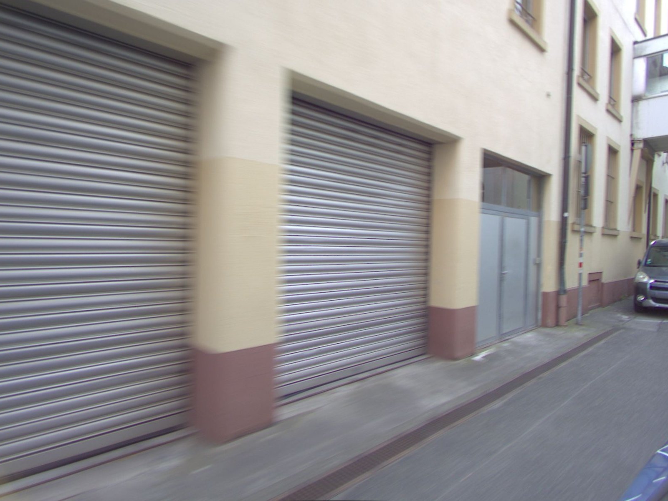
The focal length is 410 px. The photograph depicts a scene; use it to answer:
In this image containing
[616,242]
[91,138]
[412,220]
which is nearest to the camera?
[91,138]

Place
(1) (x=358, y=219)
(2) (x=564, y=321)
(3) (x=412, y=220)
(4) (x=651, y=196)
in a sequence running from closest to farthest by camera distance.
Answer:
(1) (x=358, y=219)
(3) (x=412, y=220)
(2) (x=564, y=321)
(4) (x=651, y=196)

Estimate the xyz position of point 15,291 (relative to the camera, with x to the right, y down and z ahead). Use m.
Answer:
(-1.97, 0.24, 2.58)

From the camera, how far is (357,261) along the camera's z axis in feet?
15.4

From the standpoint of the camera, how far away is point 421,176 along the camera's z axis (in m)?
5.60

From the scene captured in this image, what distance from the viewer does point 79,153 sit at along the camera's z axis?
2797mm

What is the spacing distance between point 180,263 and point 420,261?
130 inches

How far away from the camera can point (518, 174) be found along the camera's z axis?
8.48 m

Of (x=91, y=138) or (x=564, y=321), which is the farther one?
(x=564, y=321)

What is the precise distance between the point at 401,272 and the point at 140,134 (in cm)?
336

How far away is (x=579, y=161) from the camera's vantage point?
8.88 meters

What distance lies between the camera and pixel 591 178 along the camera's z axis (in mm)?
9494

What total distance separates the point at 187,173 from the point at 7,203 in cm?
116

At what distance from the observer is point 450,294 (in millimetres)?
5533

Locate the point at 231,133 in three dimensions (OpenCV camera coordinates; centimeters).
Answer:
(-77, -84, 310)

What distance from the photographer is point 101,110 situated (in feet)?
9.39

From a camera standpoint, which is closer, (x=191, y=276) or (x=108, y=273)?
(x=108, y=273)

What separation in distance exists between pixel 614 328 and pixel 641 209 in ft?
24.5

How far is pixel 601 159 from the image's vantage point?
32.1 ft

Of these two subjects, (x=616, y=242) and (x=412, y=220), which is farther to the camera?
(x=616, y=242)

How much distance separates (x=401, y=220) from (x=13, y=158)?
12.9 ft

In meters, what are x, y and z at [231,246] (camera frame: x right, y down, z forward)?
(-0.77, -0.03, 3.14)

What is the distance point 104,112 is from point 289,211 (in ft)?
5.64
